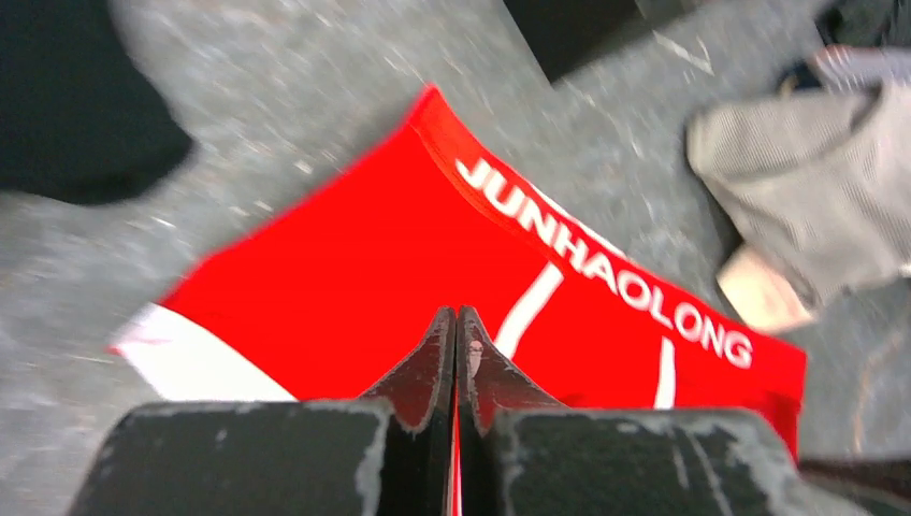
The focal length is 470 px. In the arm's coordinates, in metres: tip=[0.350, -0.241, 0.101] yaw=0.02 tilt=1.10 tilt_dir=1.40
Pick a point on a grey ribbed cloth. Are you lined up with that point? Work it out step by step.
Grey ribbed cloth: at (801, 156)
Spot straight below the gripper: (400, 327)
Gap right in the picture ~ 0.249 m
Gap up in the picture ~ 0.107 m
Picture right, in the arm's axes = (cos(yaw), sin(yaw)) = (cos(0.02), sin(0.02)) = (1.000, 0.020)
Picture up, in the arm's axes = (-sin(yaw), cos(yaw)) = (-0.020, 1.000)
Move = gap right * picture right + gap up * picture up = 0.249 * (1.000, 0.020) + 0.107 * (-0.020, 1.000) = (0.247, 0.112) m
Goal = tip + move = (0.350, -0.241) + (0.247, 0.112) = (0.597, -0.129) m
Distance to move = sqrt(0.247**2 + 0.112**2) = 0.271 m
Lined up (within 0.02 m)? 0.271 >= 0.02, so no
